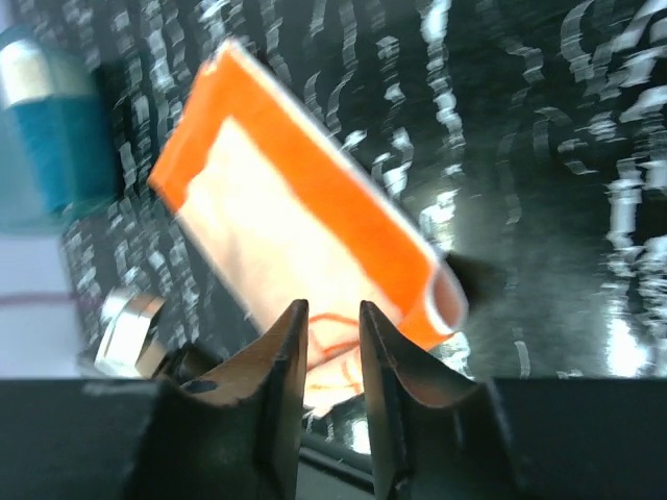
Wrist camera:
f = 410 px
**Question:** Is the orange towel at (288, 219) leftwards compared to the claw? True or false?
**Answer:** True.

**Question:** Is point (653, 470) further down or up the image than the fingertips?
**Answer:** Down.

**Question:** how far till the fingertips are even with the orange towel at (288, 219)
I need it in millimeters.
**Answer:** About 172 millimeters.

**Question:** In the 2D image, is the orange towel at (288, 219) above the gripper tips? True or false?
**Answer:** True.

